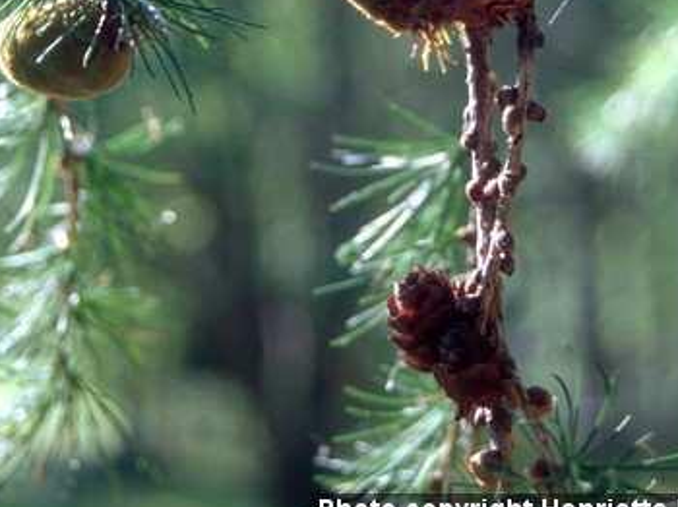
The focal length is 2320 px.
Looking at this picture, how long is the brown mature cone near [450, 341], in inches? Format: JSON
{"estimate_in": 1.0}
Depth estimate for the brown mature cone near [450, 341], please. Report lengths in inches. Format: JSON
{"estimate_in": 15.1}
